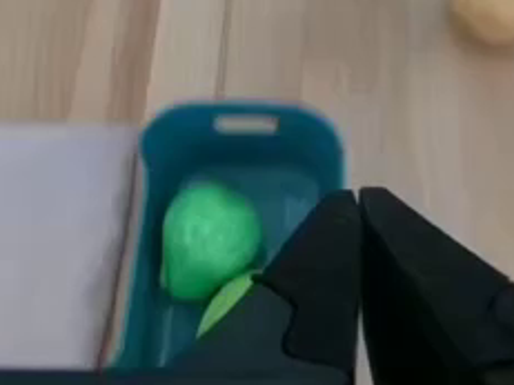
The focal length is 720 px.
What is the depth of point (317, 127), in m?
0.357
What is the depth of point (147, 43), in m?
0.446
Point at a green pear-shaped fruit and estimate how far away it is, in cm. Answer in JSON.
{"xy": [214, 223], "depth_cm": 34.2}
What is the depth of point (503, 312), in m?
0.066
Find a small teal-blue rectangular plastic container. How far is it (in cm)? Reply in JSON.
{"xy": [263, 147], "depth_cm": 38.3}
